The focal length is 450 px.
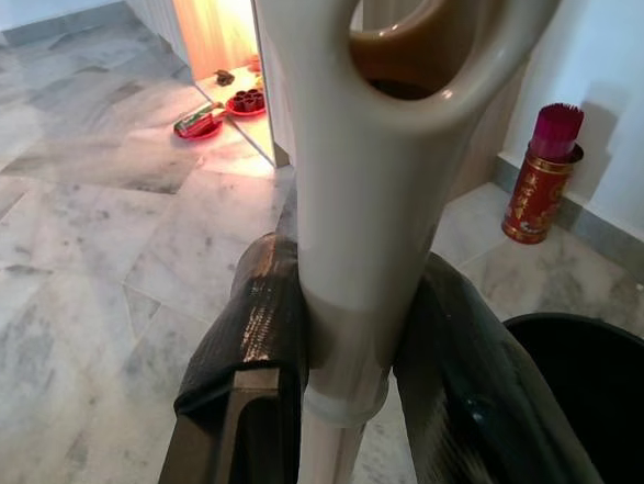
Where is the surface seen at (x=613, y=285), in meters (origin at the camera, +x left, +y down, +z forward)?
(-0.629, 0.095, 0.969)

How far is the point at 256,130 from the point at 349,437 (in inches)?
55.46

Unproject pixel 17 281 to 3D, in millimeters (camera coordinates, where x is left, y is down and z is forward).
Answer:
(745, 97, 1072)

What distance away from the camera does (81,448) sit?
2.645 feet

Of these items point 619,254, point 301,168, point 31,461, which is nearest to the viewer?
point 301,168

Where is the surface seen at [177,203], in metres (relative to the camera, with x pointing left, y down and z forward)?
(0.404, -0.107, 1.234)

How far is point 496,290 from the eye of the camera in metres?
0.97

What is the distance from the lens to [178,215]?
119.8cm

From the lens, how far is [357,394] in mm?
95

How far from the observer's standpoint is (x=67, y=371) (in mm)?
904

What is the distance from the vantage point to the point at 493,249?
1057 millimetres

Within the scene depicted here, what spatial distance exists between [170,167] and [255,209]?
0.35 m

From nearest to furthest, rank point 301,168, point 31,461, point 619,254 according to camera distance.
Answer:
point 301,168, point 31,461, point 619,254

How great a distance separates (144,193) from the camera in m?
1.27

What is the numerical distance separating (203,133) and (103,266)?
0.57 meters

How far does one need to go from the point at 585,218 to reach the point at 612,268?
0.12 meters

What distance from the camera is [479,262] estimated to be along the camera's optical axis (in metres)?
1.03

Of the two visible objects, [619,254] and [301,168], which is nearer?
[301,168]

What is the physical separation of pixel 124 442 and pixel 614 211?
43.14 inches

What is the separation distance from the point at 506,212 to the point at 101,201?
109.4 centimetres

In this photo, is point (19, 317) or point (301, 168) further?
point (19, 317)

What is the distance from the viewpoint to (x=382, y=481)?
2.405ft

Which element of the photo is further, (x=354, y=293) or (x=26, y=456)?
(x=26, y=456)
